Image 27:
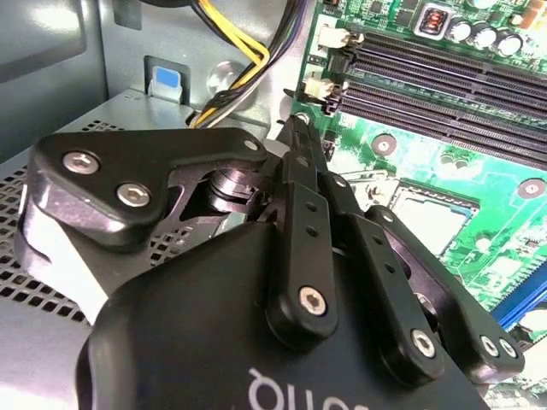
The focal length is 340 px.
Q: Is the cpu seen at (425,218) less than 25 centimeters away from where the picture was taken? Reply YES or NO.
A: YES
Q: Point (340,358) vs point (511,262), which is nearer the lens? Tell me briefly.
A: That would be point (340,358).
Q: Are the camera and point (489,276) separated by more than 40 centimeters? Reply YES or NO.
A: NO
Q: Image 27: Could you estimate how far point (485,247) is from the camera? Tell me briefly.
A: About 18.9 centimeters from the camera.
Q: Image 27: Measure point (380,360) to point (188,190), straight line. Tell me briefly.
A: 6.9 centimeters
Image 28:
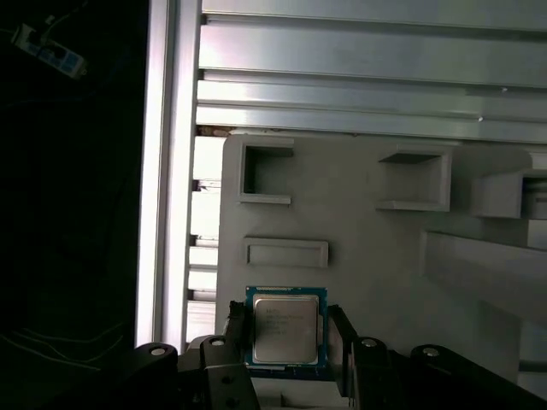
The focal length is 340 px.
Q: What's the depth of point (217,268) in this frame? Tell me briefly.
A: About 23.9 centimeters.
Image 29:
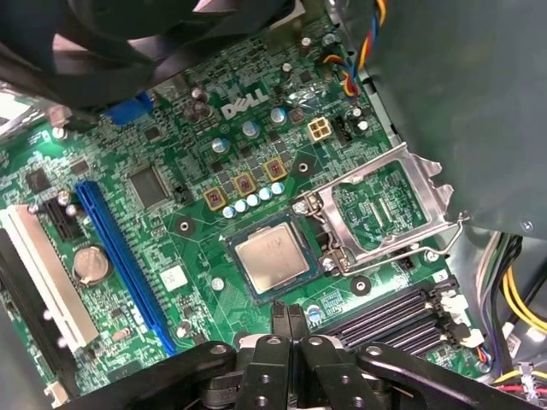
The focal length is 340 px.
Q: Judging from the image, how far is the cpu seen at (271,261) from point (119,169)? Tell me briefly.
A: roughly 10.1 centimeters
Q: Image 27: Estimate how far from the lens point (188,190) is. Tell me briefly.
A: About 10.3 centimeters.
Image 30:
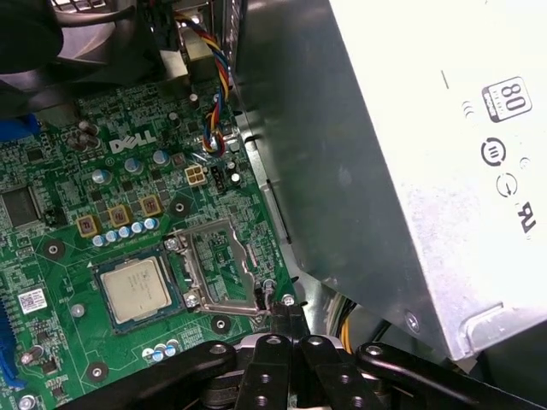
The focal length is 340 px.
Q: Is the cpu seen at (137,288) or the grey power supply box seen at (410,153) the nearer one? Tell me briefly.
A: The nearer one is the grey power supply box.
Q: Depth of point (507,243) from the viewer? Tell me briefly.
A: The depth is 7.7 centimeters.
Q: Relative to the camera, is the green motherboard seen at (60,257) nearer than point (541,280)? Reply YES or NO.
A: NO
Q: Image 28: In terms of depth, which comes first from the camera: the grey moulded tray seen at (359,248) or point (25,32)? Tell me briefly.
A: the grey moulded tray seen at (359,248)
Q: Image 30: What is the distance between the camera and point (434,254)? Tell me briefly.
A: About 7.5 centimeters.
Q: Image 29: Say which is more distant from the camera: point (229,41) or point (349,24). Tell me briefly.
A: Point (349,24) is deeper.
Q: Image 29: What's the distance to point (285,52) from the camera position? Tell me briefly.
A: That's 18.7 centimeters.
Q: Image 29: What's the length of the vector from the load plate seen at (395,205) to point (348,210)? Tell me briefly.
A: I get 2.7 centimeters.
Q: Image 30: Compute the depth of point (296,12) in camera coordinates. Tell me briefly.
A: Estimated at 9.2 centimeters.
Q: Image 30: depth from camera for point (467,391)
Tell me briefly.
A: Somewhere near 8.4 centimeters.
